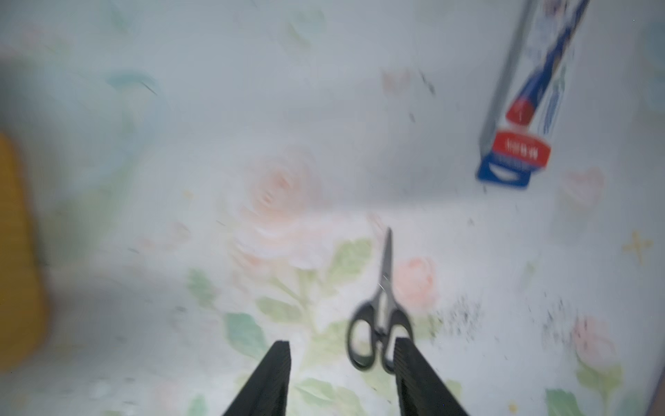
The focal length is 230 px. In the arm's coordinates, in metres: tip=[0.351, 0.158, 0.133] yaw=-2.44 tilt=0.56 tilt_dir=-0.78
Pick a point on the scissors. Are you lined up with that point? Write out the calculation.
Scissors: at (365, 314)
Spot straight below the gripper: (342, 283)
Gap right in the image ≈ 0.022 m
Gap up in the image ≈ -0.025 m
Image right, in the arm's axes = (cos(yaw), sin(yaw)) = (cos(-2.44), sin(-2.44)) = (-0.764, -0.645)
Image up, in the arm's axes = (-sin(yaw), cos(yaw)) = (0.645, -0.764)
Move = gap right * image right + gap up * image up = 0.022 * (-0.764, -0.645) + (-0.025) * (0.645, -0.764) = (-0.033, 0.005) m
New position = tip + move = (0.351, 0.158) + (-0.033, 0.005) = (0.318, 0.163) m
Distance to move = sqrt((-0.033)^2 + 0.005^2) = 0.033 m
Lined up (within 0.02 m)? 0.033 >= 0.02, so no
